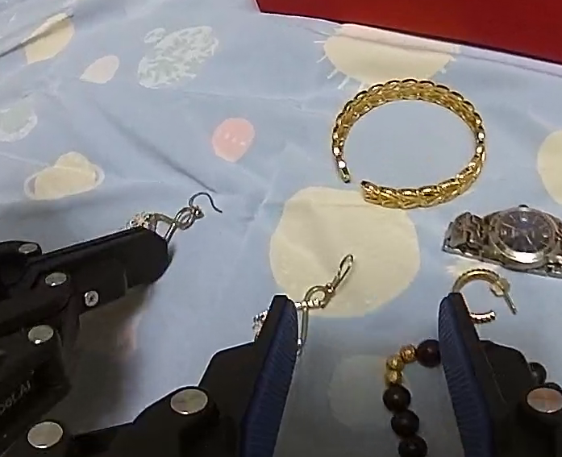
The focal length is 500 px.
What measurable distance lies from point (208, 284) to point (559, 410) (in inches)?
5.06

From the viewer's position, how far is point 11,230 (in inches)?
8.64

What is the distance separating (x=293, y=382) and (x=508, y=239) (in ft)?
0.265

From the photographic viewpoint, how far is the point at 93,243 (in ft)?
0.524

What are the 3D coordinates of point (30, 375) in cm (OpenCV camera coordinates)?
(-5.7, 3.4, 9.9)

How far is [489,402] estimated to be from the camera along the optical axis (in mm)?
76

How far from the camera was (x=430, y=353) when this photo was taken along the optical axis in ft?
0.450

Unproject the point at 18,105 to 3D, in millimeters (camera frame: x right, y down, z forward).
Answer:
(-172, -73, 281)

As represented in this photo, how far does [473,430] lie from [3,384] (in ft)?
0.312

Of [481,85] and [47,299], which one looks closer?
[47,299]

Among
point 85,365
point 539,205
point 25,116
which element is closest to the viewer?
point 539,205

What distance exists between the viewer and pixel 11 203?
8.98 inches

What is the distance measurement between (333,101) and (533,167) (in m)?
0.086

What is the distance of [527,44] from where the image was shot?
17.8 cm

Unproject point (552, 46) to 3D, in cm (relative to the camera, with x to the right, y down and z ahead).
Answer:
(11.0, -7.4, 17.2)

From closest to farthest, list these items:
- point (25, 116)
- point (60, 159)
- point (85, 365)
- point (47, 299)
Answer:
point (47, 299) < point (85, 365) < point (60, 159) < point (25, 116)

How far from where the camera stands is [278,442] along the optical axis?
0.459 feet

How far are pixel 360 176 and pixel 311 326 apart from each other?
5.9 centimetres

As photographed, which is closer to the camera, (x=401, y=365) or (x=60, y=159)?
(x=401, y=365)

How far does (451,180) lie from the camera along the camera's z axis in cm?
16.1

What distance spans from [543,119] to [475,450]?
0.136 meters

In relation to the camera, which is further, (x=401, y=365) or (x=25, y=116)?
(x=25, y=116)

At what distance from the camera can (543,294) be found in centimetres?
13.7
